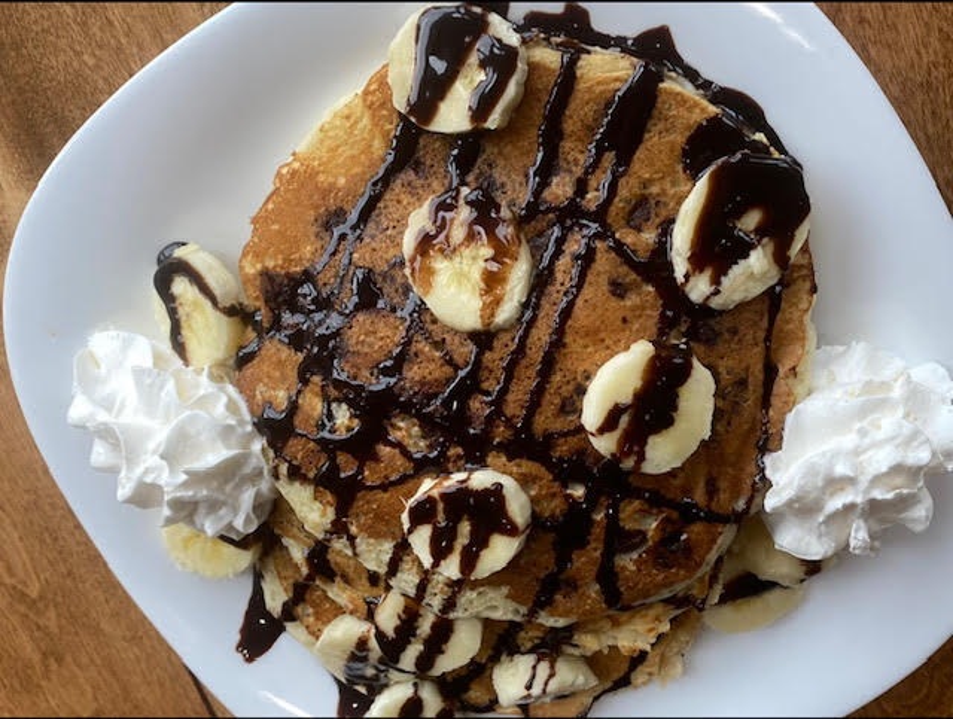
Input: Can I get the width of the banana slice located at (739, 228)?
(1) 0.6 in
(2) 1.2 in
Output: 2
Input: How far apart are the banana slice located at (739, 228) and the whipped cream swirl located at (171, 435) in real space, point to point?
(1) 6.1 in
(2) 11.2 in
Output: 1
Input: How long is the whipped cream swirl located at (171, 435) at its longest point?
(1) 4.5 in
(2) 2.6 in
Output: 2
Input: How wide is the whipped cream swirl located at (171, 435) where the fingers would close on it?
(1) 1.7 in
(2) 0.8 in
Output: 1
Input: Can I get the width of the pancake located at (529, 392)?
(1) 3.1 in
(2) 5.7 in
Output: 2
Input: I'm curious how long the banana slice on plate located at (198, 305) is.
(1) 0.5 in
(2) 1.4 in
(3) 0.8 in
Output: 2
